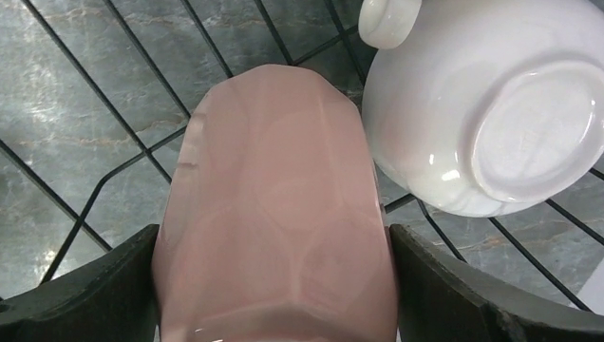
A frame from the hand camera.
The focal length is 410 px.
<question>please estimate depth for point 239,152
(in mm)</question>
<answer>125 mm or so.</answer>
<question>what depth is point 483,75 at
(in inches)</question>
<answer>It's roughly 5.9 in from the lens.</answer>
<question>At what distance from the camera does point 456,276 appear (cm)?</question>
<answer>About 9.5 cm.</answer>
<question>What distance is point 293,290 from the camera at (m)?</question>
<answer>The depth is 0.097 m.</answer>
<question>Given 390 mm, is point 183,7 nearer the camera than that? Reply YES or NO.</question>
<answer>YES</answer>
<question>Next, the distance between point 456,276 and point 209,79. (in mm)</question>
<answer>Looks like 154 mm.</answer>
